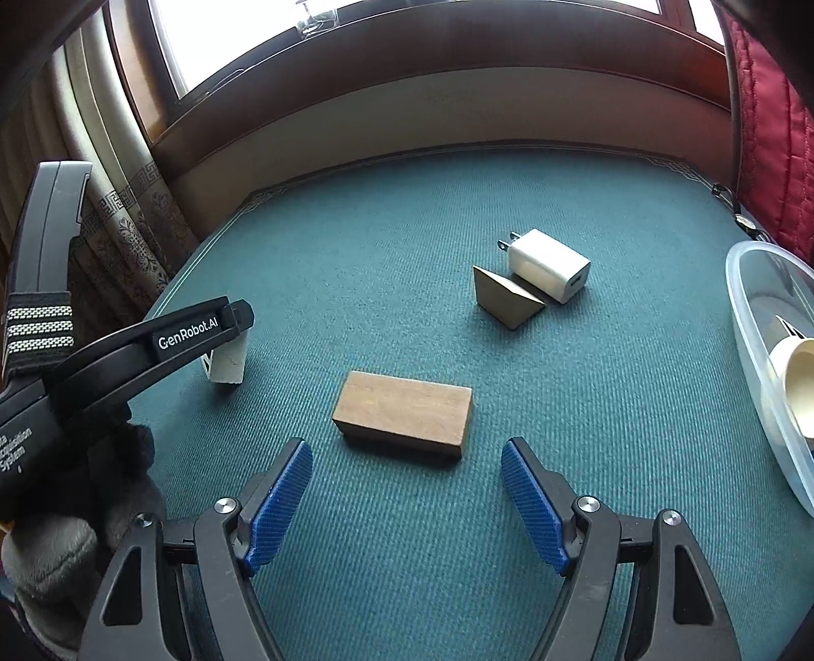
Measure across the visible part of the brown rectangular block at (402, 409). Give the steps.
Physical size ~ 3.0 cm
Edge pixels: (395, 446), (408, 379)
Size in pixels = sqrt((408 - 395)**2 + (446 - 379)**2) = 68 px
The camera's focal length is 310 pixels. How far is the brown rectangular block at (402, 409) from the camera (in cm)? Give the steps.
Depth = focal length * physical size / size in pixels = 310 * 3.0 / 68 = 13.7 cm
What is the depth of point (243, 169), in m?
0.43
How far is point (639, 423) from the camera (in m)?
0.11
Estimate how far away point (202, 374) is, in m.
0.20
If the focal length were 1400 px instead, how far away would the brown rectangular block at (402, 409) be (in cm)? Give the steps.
Depth = focal length * physical size / size in pixels = 1400 * 3.0 / 68 = 61.8 cm
